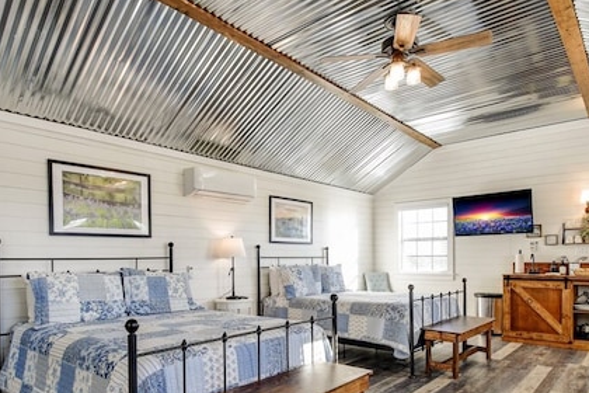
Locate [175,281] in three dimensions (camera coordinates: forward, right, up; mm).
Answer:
(4417, -1243, -898)

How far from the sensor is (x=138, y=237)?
4729 millimetres

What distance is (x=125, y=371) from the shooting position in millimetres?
2315

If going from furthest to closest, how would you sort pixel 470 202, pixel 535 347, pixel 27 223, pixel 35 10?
pixel 470 202 → pixel 535 347 → pixel 27 223 → pixel 35 10

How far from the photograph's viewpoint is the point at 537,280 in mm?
6012

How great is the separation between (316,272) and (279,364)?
3227mm

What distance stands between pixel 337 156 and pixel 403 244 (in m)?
2.39

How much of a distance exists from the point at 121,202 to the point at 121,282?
0.98m

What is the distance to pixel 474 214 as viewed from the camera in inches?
279

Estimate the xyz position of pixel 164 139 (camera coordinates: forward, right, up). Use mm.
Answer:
(5010, -1495, 636)

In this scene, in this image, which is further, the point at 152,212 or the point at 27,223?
the point at 152,212

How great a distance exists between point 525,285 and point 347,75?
397 centimetres

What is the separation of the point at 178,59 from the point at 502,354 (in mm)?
5153

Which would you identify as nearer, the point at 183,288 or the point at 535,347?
the point at 183,288

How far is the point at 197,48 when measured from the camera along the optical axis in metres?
4.01

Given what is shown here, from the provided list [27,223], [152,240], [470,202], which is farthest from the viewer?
[470,202]

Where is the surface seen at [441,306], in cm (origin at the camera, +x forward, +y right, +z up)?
(534, 185, -140)

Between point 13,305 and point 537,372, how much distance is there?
17.5 ft

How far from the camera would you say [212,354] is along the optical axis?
8.75 ft

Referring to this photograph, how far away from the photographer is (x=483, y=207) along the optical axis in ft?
23.0

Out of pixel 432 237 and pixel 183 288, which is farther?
pixel 432 237

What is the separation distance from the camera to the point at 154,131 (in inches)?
191

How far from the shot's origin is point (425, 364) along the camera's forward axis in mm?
4713
